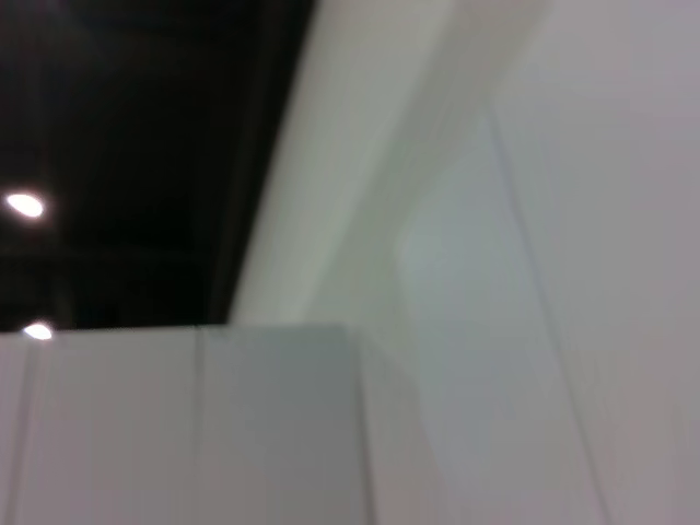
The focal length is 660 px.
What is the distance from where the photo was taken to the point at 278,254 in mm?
2406

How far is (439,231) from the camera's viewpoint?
1.10 meters

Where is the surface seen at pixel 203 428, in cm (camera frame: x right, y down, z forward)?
(-34.5, 36.5, 149.3)

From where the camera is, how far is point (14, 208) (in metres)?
4.54

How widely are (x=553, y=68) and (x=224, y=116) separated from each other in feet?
9.61

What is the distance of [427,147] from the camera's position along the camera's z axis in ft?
3.84

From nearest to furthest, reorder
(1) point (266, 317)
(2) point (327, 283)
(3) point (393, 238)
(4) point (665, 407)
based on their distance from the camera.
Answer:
(4) point (665, 407)
(3) point (393, 238)
(2) point (327, 283)
(1) point (266, 317)

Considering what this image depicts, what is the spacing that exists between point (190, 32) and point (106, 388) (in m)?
2.35

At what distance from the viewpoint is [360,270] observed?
151.9 centimetres

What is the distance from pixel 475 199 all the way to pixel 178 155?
10.760 feet

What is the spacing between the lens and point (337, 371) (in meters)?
1.59

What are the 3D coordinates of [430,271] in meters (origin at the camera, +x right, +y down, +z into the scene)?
(0.124, 0.010, 1.122)

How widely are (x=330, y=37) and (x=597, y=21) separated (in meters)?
1.20

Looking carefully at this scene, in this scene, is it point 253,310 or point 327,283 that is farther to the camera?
point 253,310

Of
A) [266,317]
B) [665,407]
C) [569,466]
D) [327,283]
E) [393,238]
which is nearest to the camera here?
[665,407]

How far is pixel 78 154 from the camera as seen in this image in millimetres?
4085

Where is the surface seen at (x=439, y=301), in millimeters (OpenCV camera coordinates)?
(134, 58, 1084)

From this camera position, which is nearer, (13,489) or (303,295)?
(13,489)

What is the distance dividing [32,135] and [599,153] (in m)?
4.00

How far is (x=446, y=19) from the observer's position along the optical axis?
1.12 meters

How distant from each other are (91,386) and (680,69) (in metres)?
1.34

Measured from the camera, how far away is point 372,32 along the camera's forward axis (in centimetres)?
148.9

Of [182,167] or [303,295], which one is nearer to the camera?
[303,295]
